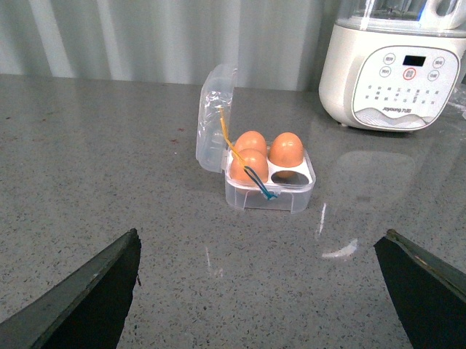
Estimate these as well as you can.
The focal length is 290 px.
Q1. If the jaws kept going straight ahead, would they pass within 5 centimetres of the box at (269, 193)?
Options: Yes | No
A1. No

Q2. Report the distance the box at (269, 193) lies ahead of the fingertips along the gripper's heading.
Options: 17.8 centimetres | 75.3 centimetres | 28.8 centimetres | 46.5 centimetres
A2. 17.8 centimetres

